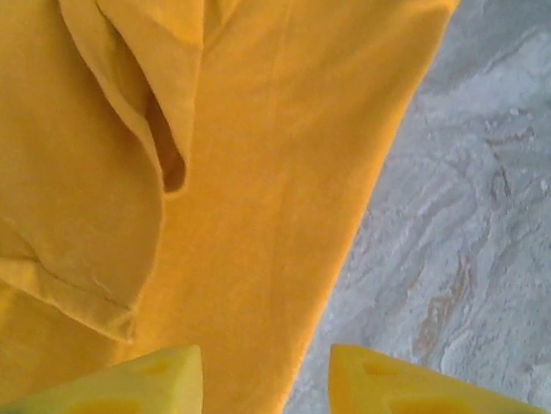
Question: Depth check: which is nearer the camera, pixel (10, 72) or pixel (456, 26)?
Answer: pixel (10, 72)

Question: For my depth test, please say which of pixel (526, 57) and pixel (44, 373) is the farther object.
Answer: pixel (526, 57)

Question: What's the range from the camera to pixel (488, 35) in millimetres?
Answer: roughly 247 mm

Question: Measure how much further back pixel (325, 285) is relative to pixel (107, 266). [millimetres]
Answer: roughly 35 mm

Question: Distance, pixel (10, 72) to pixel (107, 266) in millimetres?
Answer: roughly 67 mm

